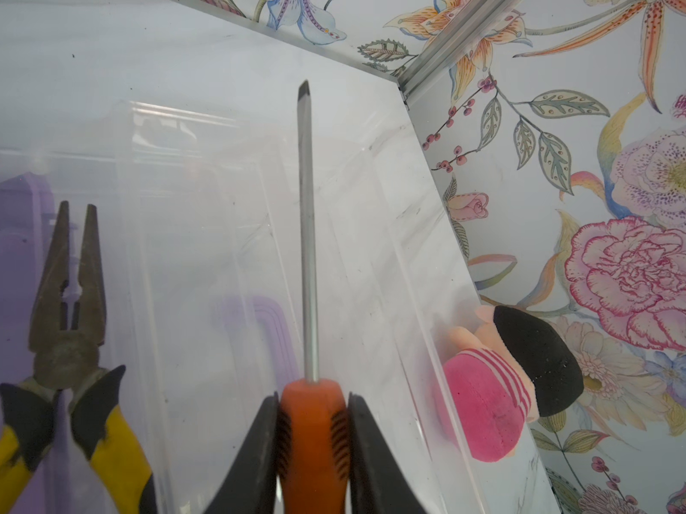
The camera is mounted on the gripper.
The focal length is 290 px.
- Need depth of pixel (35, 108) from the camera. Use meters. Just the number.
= 0.176
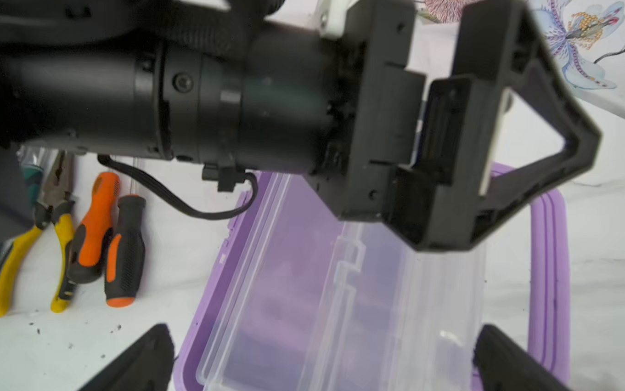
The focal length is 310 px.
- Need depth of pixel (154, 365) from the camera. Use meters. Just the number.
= 0.091
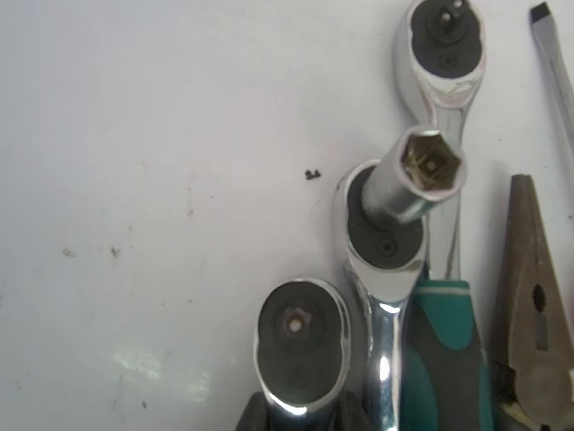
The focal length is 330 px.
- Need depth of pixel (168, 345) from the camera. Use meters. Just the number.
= 0.100
